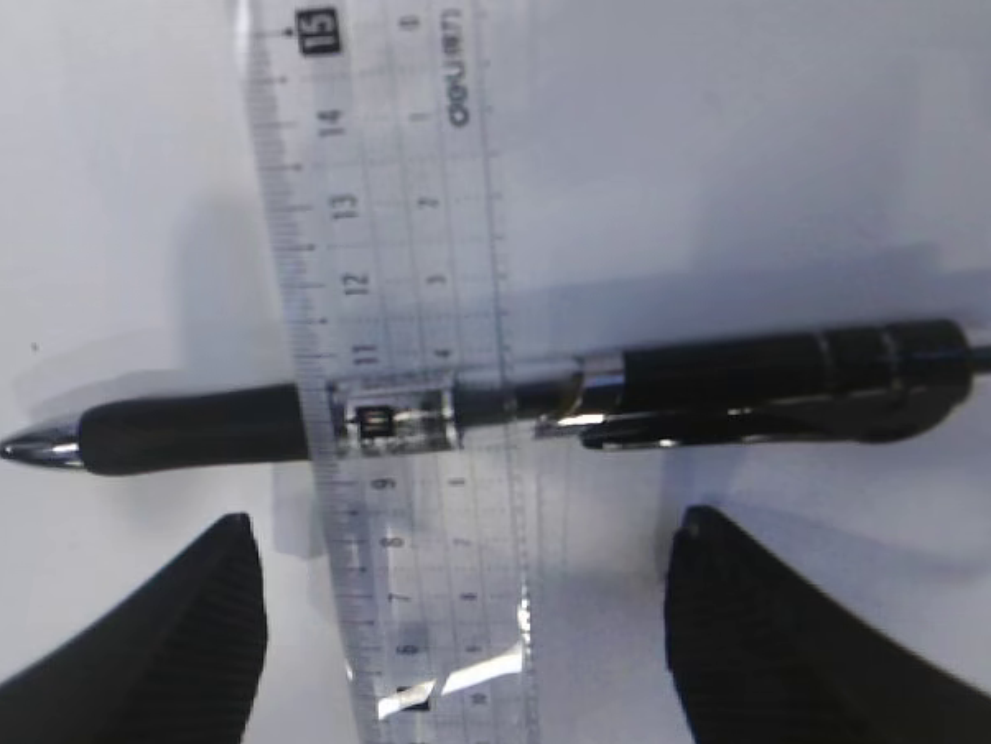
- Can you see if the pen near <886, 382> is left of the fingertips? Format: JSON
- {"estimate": false}
